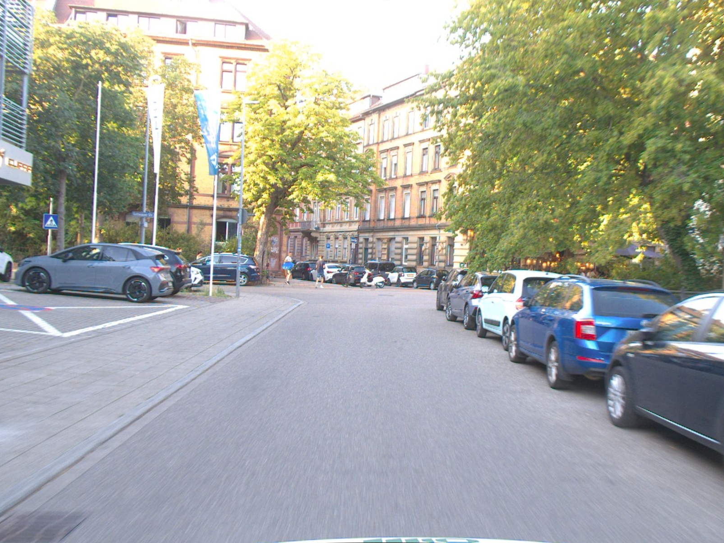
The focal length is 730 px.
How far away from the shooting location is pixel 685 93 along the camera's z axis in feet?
49.5

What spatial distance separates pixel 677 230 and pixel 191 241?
107ft

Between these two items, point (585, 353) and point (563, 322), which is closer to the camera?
point (585, 353)

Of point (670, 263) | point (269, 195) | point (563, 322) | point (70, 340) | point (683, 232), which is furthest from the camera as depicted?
point (269, 195)

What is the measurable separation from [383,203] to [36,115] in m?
42.1

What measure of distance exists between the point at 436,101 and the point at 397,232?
155ft

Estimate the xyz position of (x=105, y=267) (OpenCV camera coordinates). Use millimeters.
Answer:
(-7268, -106, 20948)

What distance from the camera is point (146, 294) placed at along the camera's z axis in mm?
21098

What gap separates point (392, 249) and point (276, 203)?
23738mm

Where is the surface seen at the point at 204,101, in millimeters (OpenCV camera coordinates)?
(-5838, -6011, 27239)

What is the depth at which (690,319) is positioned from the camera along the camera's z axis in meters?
6.53

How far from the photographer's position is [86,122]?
27.8 m

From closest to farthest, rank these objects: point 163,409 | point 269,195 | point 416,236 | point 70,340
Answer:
1. point 163,409
2. point 70,340
3. point 269,195
4. point 416,236

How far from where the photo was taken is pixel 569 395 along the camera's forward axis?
9383 millimetres

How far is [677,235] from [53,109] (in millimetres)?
21788

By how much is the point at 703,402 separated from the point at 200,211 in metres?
48.1

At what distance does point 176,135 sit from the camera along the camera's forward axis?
43.1 m

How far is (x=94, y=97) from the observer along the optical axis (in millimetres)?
29091

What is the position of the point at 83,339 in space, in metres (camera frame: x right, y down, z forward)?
(-4.86, 1.13, 12.90)

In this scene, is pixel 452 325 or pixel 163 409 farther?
pixel 452 325

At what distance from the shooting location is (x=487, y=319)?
16410 millimetres

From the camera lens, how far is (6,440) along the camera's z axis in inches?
244

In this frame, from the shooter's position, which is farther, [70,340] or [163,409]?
[70,340]
